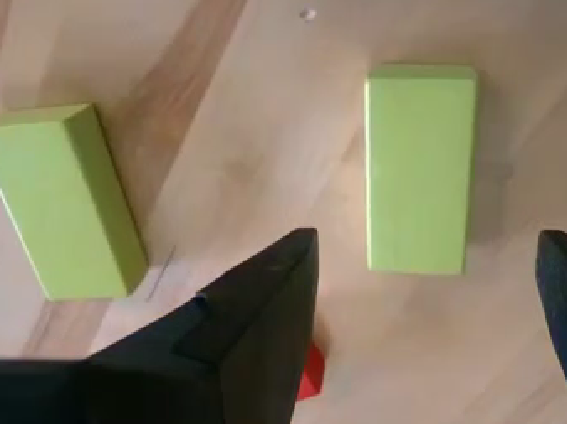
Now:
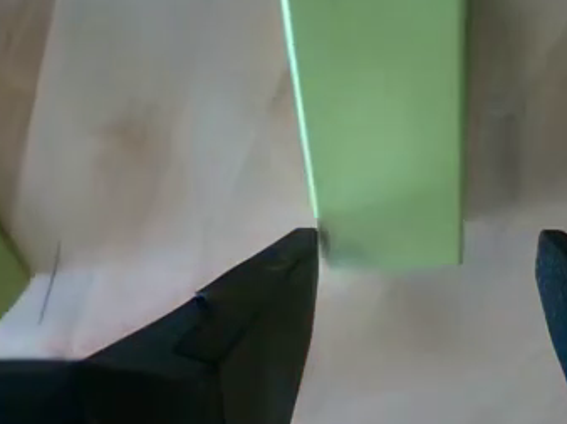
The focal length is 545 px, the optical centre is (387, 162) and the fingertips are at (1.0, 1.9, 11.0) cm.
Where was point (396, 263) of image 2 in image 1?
[419, 273]
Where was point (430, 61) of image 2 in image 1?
[455, 137]
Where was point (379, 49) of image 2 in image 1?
[424, 128]
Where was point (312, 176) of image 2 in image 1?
[369, 211]
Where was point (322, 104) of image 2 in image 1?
[381, 165]
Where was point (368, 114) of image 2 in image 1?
[412, 168]
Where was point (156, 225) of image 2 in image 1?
[248, 235]
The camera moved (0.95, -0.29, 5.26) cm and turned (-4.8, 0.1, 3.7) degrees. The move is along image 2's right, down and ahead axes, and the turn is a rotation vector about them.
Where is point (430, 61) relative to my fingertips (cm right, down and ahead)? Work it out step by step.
Match in image 1: (455, 137)
Lens distortion: small
Corrected for the turn = (455, 137) rotated by (4.8, -0.1, -3.7) degrees = (451, 87)
Parallax in y = 87 - 61 = 26 px
Pixels from centre = 87 - 162 = -75 px
Depth = (focal length × move down - pixels from centre × move ahead) / parallax = (545 × (-0.29) - (-75) × 5.26) / 26 = (-158.05 - (-394.5)) / 26 = 236.45 / 26 = 9.1 cm
Right of the camera = (x - centre x) × depth / focal length = (430 - 387) × 9.1 / 545 = 0.7 cm
Down from the camera = (y - centre y) × depth / focal length = (61 - 162) × 9.1 / 545 = -1.7 cm
From the fingertips = (right, down, depth) - fingertips = (0.7, -1.7, 9.1) - (1.0, 1.9, 11.0) = (-0.3, -3.6, -1.9) cm
Between the fingers? no
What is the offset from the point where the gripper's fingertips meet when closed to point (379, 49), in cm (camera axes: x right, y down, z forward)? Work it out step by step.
Match in image 1: (424, 128)
Lens distortion: small
Corrected for the turn = (424, 128) rotated by (4.8, -0.1, -3.7) degrees = (420, 80)
Parallax in x = 420 - 379 = 41 px
Pixels from centre = 420 - 387 = 33 px
Depth = (focal length × move right - pixels from centre × move ahead) / parallax = (545 × 0.95 - 33 × 5.26) / 41 = (517.75 - 173.58) / 41 = 344.17 / 41 = 8.4 cm
Right of the camera = (x - centre x) × depth / focal length = (379 - 387) × 8.4 / 545 = -0.1 cm
Down from the camera = (y - centre y) × depth / focal length = (49 - 162) × 8.4 / 545 = -1.7 cm
From the fingertips = (right, down, depth) - fingertips = (-0.1, -1.7, 8.4) - (1.0, 1.9, 11.0) = (-1.1, -3.6, -2.6) cm
Between the fingers? no
